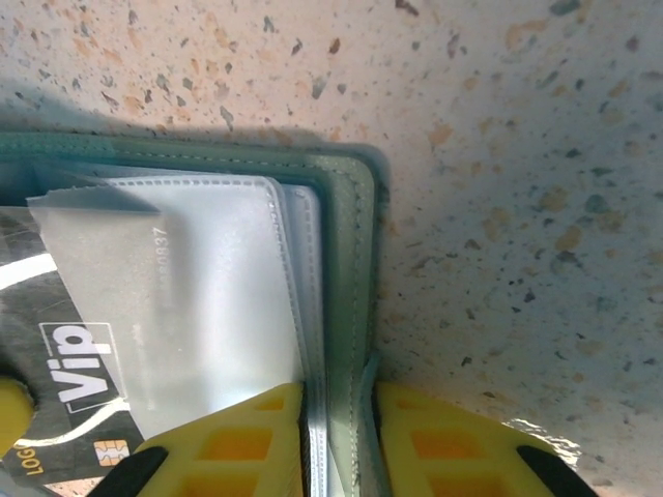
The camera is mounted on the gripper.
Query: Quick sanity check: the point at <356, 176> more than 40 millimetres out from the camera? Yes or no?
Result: Yes
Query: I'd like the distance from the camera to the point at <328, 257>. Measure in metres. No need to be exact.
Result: 0.08 metres
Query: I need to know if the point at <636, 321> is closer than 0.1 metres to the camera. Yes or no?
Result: Yes
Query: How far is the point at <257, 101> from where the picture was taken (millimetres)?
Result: 73 millimetres
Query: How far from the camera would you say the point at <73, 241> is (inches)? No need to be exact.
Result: 3 inches
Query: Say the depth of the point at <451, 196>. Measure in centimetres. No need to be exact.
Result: 7 centimetres
